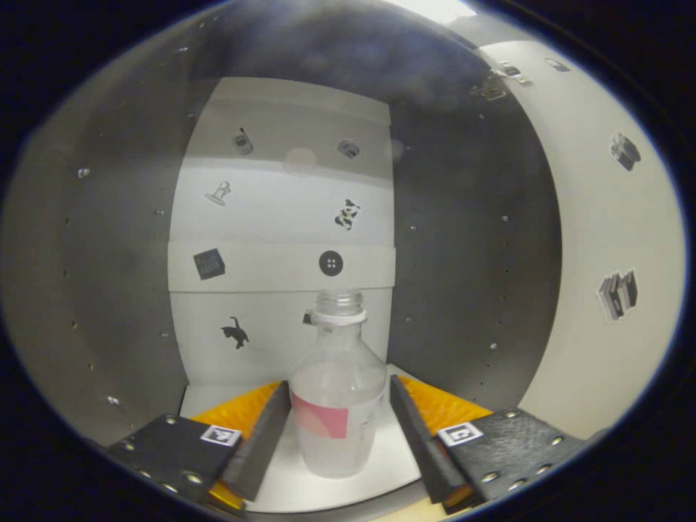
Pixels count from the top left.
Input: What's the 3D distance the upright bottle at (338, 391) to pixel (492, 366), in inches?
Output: 8.7 inches.
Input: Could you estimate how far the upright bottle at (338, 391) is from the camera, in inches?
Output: 4.5 inches.
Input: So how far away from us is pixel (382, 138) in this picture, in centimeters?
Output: 42.6 centimeters.
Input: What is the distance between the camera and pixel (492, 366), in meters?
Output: 0.218 meters.
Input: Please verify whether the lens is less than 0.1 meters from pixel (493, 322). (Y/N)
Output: N.
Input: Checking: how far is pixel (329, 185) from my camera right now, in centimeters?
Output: 37.5 centimeters.
